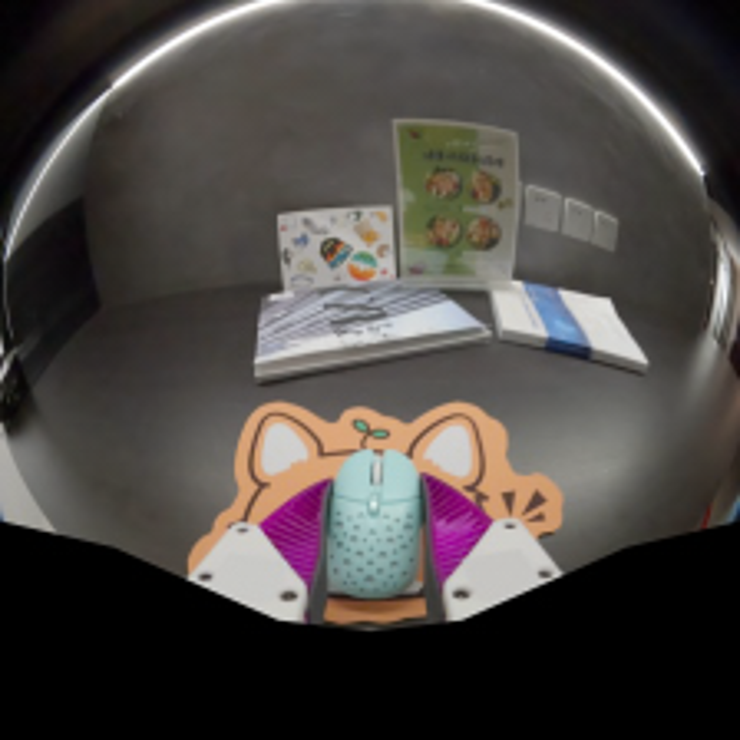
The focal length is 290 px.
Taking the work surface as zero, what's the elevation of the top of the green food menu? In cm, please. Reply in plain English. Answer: The top of the green food menu is 30.6cm above the work surface.
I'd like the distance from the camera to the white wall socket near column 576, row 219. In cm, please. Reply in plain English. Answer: The range from the camera to the white wall socket near column 576, row 219 is 44.6cm.
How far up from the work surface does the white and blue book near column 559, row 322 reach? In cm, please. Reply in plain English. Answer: The white and blue book near column 559, row 322 rises 2.9cm from the work surface.
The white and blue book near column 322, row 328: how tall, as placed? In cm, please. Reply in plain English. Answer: In this pose, the height of the white and blue book near column 322, row 328 is 2.4cm.
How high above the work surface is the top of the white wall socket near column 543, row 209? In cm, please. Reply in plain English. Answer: The top of the white wall socket near column 543, row 209 is 22.5cm above the work surface.
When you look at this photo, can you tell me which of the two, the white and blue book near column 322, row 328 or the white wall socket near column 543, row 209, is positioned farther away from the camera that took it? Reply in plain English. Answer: Out of the white and blue book near column 322, row 328 and the white wall socket near column 543, row 209, the one further from the camera is the white wall socket.
